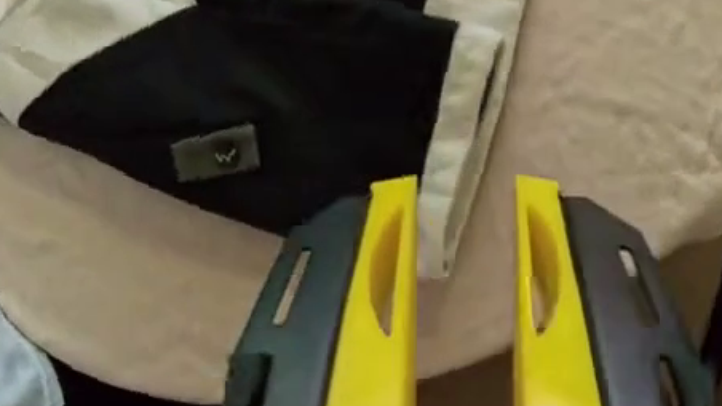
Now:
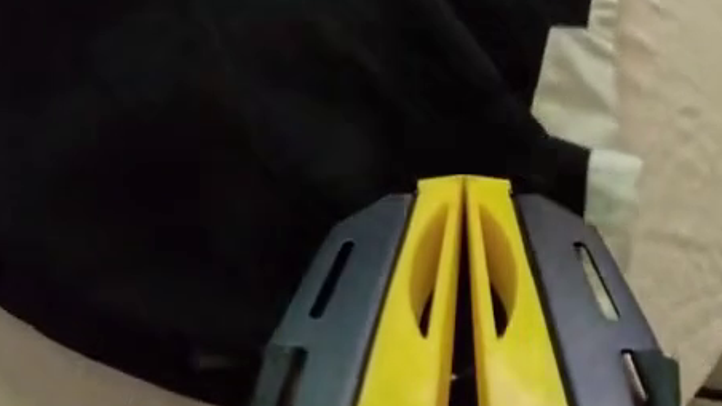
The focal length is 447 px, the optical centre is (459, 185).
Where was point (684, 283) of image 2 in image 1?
[614, 155]
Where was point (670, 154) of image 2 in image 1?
[610, 25]
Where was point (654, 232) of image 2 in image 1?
[575, 99]
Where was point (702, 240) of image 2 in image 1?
[646, 112]
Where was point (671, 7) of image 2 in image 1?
out of view
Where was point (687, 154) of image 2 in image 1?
[635, 25]
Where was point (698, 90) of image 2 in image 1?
out of view
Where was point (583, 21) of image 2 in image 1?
out of view
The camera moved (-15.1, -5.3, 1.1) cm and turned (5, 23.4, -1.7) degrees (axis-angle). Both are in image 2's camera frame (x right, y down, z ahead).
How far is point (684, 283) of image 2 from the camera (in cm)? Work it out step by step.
In image 1: (614, 155)
Lens distortion: too large to triangulate
Depth ≈ 24.4 cm
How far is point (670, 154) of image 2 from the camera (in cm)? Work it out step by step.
In image 1: (610, 25)
Lens distortion: too large to triangulate
Depth ≈ 26.6 cm
